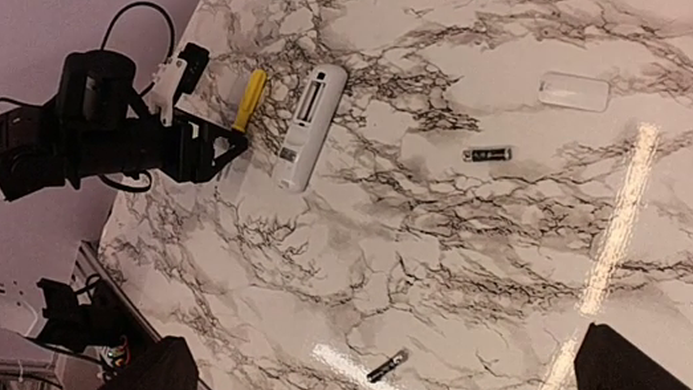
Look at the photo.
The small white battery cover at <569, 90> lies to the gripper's right.
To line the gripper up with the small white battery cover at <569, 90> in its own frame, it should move 161 mm to the right and 43 mm down.
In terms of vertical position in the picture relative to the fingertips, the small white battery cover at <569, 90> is further up.
